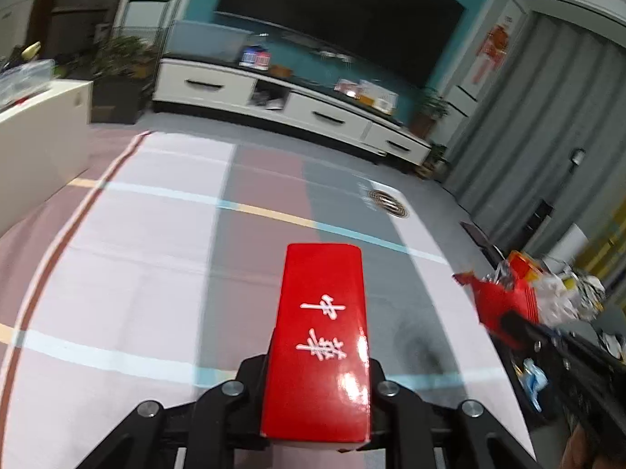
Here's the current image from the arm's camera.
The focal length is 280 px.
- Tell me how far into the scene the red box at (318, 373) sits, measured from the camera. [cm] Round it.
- The estimated depth of the red box at (318, 373) from the camera is 6 centimeters.
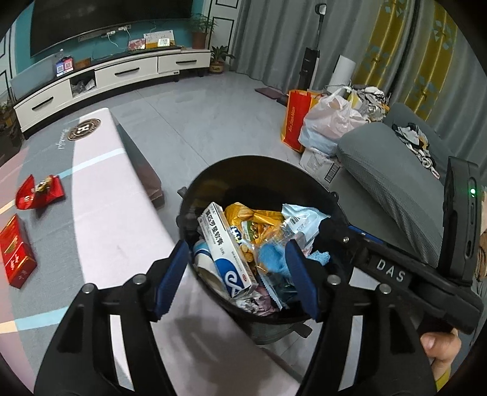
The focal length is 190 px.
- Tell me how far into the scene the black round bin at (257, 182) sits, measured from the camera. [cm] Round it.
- The estimated depth of the black round bin at (257, 182) from the camera is 29 centimeters.
